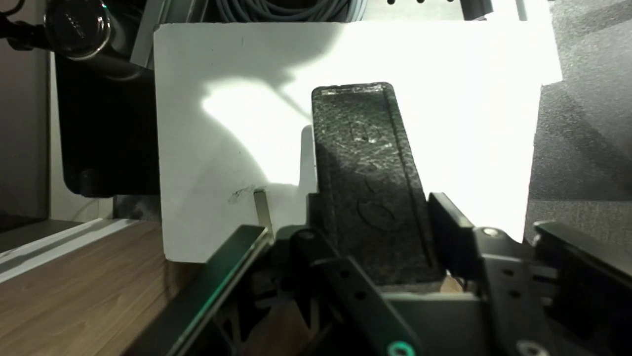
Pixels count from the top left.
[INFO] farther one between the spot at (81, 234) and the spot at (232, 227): the spot at (81, 234)
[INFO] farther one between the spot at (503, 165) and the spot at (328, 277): the spot at (503, 165)
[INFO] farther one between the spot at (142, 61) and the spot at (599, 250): the spot at (142, 61)
